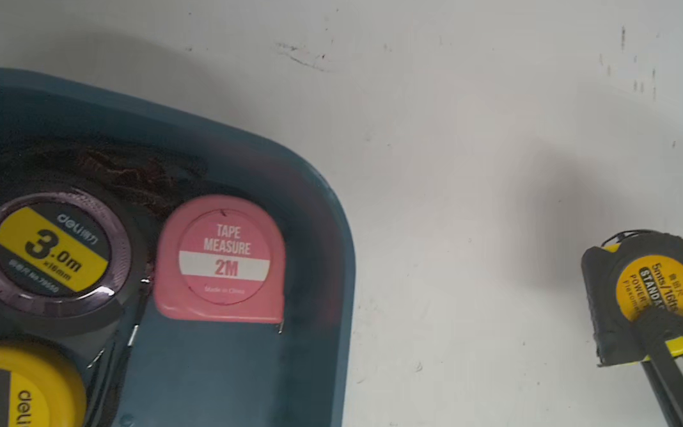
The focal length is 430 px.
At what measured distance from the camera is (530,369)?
32.9 cm

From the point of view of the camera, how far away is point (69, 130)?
0.183 meters

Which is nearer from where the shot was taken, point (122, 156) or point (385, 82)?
point (122, 156)

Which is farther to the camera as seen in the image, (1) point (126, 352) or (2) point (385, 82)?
(2) point (385, 82)

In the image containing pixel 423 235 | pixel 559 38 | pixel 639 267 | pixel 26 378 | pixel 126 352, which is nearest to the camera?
pixel 26 378

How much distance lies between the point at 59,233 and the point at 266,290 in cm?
8.7

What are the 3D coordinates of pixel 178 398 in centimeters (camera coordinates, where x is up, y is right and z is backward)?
(-9.1, -8.4, -22.4)

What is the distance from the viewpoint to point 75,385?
7.54 inches

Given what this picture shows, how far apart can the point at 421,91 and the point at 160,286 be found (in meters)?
0.216

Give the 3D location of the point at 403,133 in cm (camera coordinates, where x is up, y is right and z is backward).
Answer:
(5.1, 4.6, -30.6)

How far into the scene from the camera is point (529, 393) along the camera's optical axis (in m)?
0.326

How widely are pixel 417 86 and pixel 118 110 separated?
0.208 meters

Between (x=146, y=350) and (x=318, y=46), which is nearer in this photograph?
(x=146, y=350)

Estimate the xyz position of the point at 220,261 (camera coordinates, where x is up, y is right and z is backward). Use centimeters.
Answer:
(-2.3, -5.6, -20.9)

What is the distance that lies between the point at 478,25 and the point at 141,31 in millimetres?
242

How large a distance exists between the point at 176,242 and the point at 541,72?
32.7cm

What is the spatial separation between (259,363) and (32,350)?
0.103 meters

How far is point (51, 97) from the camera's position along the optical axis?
0.530ft

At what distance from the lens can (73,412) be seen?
18.6cm

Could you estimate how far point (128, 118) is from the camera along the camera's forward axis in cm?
17.2

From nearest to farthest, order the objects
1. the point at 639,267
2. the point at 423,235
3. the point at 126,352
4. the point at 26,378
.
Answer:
1. the point at 26,378
2. the point at 126,352
3. the point at 639,267
4. the point at 423,235

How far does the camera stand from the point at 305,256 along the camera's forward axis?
229 millimetres

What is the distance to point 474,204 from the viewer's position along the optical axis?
325 millimetres
